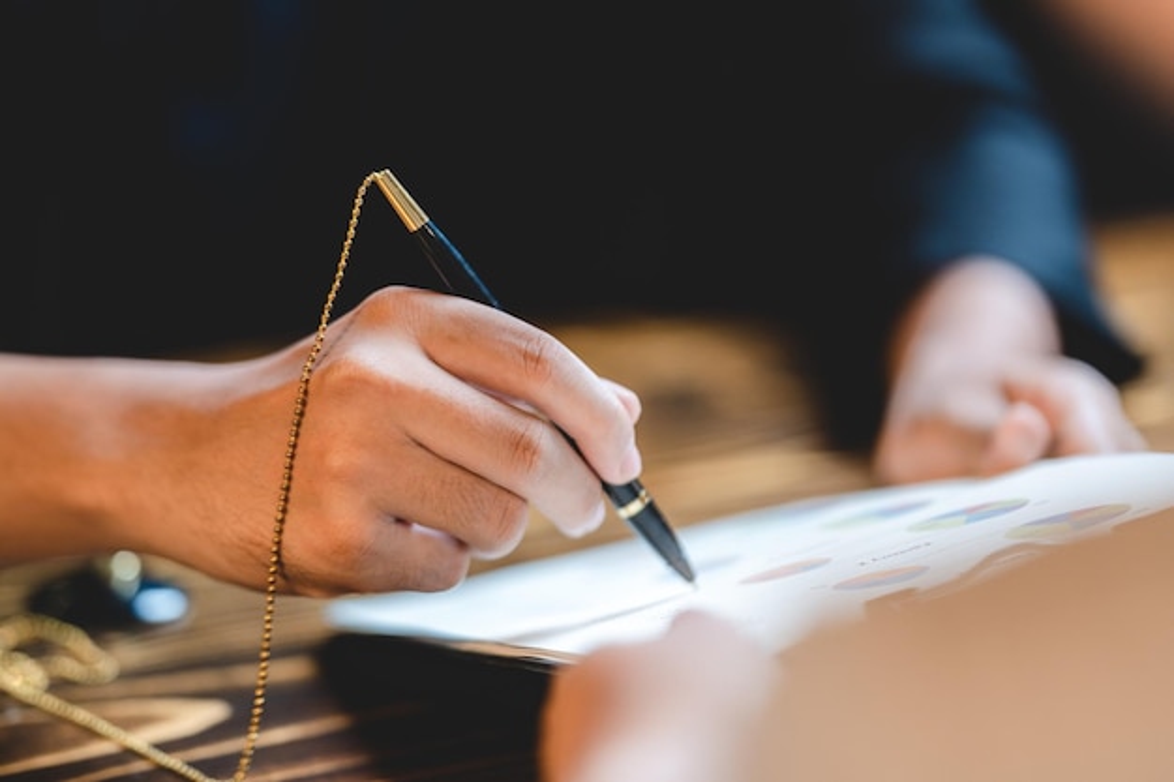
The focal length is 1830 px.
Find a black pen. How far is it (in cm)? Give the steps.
Position in the image: (477, 289)
Edge pixels: (379, 173), (691, 582)
Span in pixels = √((691 − 379)² + (582 − 173)²) = 514 px
Real span ≈ 13.2 cm
Depth = focal length × real span / span in pixels = 1830 × 13.2 / 514 = 47.0 cm
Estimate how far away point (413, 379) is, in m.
0.463
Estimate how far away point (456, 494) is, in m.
0.475
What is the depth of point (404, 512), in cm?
47.7
